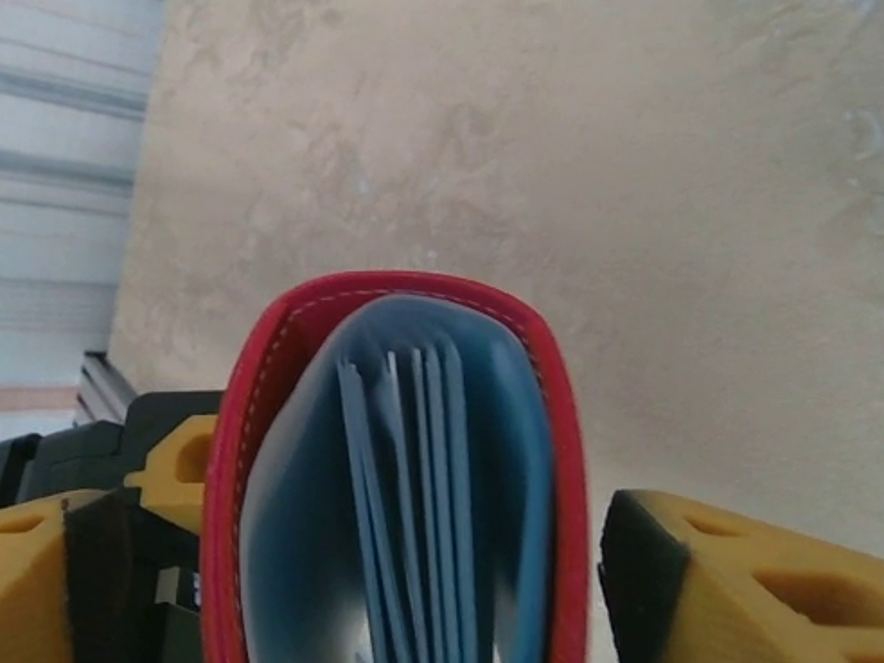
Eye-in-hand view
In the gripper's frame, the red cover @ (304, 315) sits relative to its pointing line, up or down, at 1.5 cm up.
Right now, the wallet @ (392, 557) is 0.8 cm from the gripper tips.
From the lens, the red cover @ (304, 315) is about 11.2 cm away.
